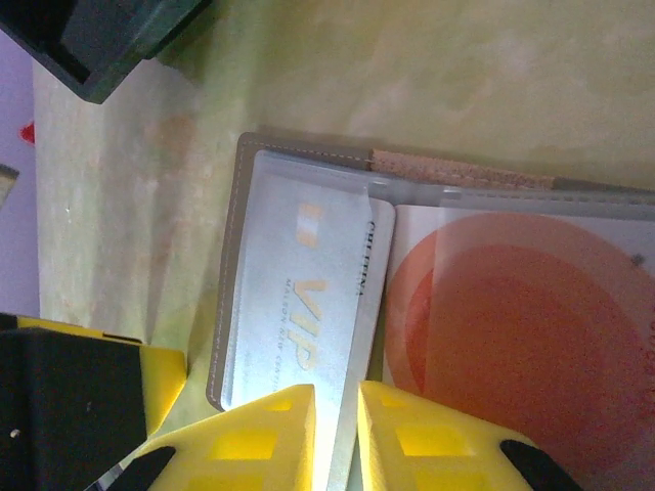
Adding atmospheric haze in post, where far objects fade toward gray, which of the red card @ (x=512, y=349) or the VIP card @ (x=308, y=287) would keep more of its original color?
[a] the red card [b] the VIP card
[a] the red card
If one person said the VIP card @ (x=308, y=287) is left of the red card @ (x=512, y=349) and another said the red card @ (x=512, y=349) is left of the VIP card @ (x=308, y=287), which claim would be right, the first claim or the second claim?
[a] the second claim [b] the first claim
[b] the first claim
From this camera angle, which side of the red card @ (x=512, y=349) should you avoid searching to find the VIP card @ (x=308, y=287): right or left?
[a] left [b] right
[b] right
